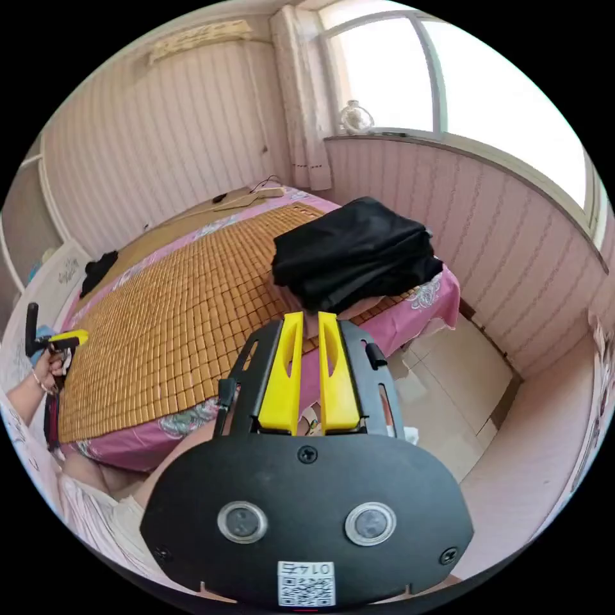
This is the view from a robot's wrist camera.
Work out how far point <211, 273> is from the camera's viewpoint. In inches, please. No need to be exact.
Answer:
19
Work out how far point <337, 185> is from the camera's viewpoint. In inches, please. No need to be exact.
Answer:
49
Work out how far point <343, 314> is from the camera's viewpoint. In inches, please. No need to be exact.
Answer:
11
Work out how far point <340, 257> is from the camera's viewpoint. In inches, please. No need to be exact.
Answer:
9
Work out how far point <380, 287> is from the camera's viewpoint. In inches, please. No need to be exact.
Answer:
10
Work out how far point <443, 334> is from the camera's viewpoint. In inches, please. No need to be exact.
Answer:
31
